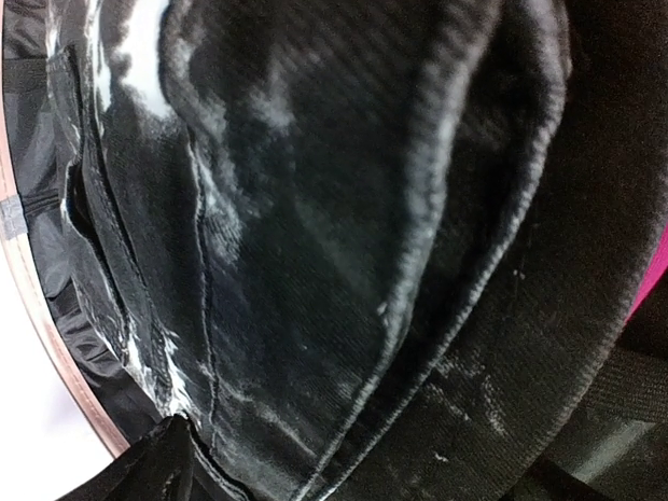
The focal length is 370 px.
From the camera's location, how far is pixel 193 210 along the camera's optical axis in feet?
0.21

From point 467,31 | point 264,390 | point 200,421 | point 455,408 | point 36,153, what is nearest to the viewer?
point 467,31

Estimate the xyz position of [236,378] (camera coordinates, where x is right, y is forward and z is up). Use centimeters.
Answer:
(-2.4, 8.6, -3.2)

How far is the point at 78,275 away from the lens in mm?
192

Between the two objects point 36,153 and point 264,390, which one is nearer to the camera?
point 264,390

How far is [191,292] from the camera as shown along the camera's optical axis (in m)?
0.08

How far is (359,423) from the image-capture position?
6.5 cm

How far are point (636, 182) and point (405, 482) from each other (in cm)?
7.1

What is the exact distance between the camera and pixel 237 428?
0.324 ft

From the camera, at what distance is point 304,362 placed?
0.06 meters

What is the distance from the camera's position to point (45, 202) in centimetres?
21.1

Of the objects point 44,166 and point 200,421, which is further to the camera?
point 44,166

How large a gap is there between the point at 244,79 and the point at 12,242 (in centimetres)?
27.7

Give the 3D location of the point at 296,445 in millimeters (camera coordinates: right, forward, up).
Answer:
(-9, 81, -47)

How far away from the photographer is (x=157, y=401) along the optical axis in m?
0.16

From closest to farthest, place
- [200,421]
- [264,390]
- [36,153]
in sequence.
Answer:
[264,390]
[200,421]
[36,153]

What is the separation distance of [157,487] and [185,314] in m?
0.05

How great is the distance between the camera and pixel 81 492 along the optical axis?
5.1 centimetres

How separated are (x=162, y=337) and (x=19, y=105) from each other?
7.91 inches

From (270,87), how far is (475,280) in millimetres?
34

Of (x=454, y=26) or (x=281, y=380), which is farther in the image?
(x=281, y=380)

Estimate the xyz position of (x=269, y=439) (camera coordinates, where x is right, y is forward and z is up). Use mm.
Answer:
(-17, 88, -50)

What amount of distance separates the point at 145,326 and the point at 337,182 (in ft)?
0.41
